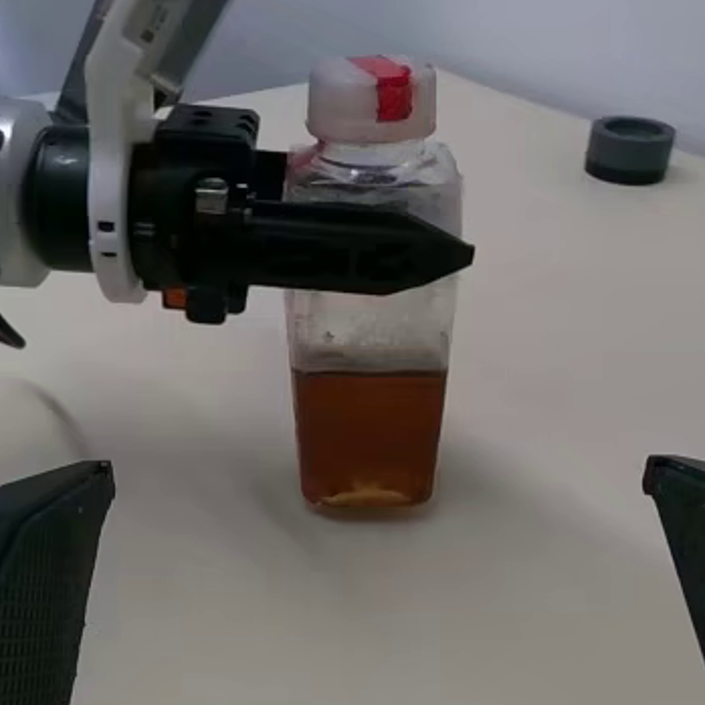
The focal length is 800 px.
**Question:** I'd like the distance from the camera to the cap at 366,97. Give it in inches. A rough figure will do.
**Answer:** 9 inches.

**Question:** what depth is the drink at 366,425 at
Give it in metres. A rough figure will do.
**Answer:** 0.28 metres.

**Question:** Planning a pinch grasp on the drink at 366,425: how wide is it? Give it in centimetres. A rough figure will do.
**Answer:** 5 centimetres.

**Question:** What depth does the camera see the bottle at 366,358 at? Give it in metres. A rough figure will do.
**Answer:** 0.27 metres.

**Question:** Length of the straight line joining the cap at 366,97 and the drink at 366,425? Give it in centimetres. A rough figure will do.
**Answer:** 11 centimetres.

